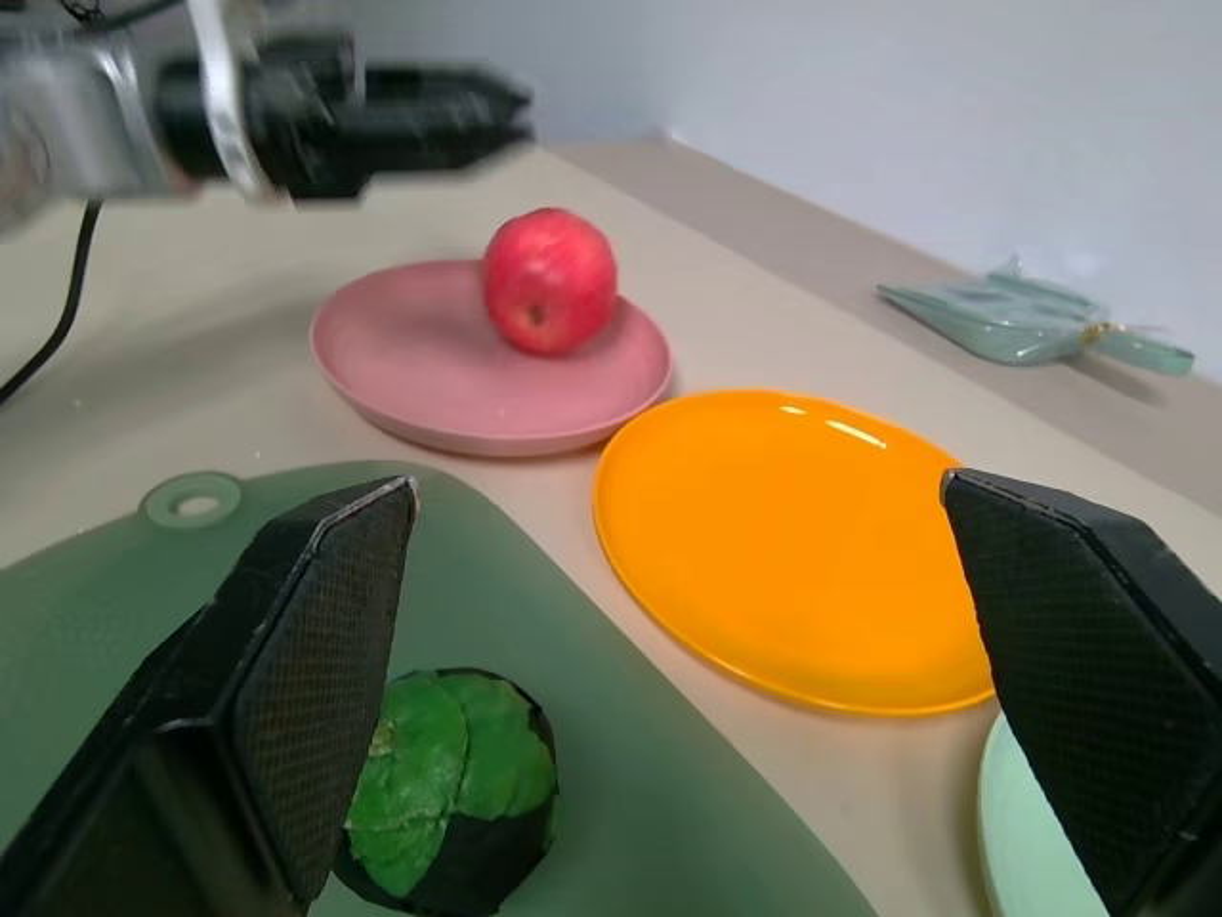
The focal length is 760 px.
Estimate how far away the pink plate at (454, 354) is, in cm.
41.5
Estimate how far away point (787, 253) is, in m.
0.632
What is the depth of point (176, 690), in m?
0.058
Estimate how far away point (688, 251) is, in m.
0.607
